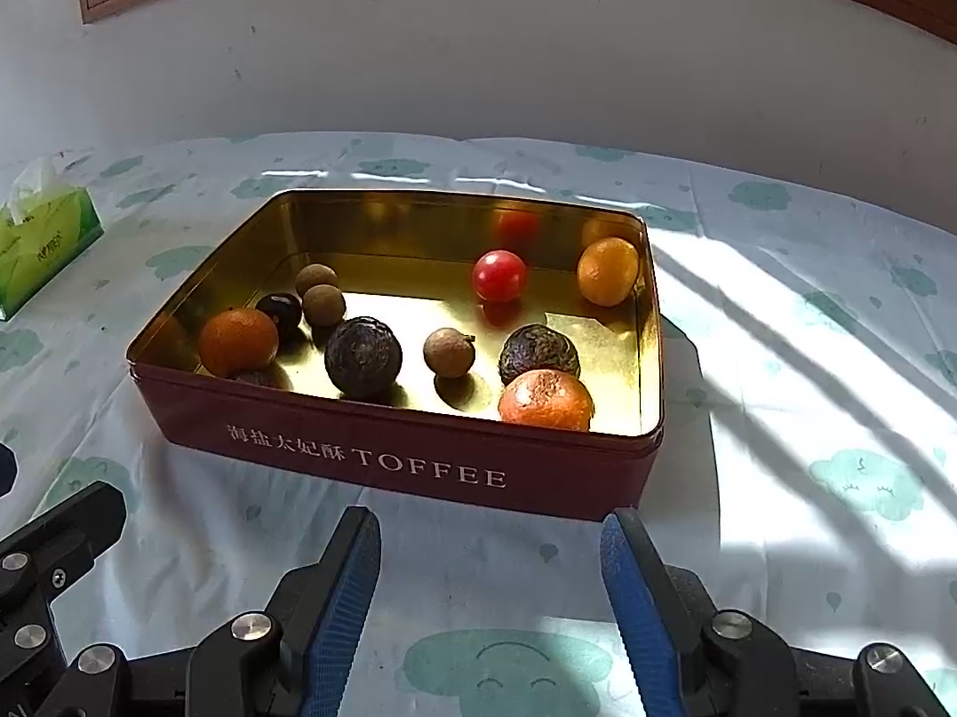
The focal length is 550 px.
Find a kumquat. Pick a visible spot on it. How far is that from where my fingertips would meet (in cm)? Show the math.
Where the fingertips would meet: pixel (492, 532), depth ≈ 12.9 cm
Kumquat: pixel (609, 271), depth ≈ 29.7 cm
Forward = object depth - fingertip depth = 29.7 - 12.9 = 16.8 cm
Right of the fingertips ≈ 6.6 cm
Down from the fingertips ≈ -9.8 cm
Straight-line distance = √(forward² + right² + down²) = √(16.8² + 6.6² + (-9.8)²) = 20.5 cm
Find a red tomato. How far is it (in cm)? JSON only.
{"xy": [499, 275], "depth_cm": 30.1}
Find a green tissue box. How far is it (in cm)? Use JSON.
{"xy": [28, 250], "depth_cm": 32.5}
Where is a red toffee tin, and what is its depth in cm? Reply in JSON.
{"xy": [404, 466], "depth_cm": 20.9}
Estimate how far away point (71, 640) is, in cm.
15.9
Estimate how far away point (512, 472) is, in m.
0.200
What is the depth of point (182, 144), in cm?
57.5
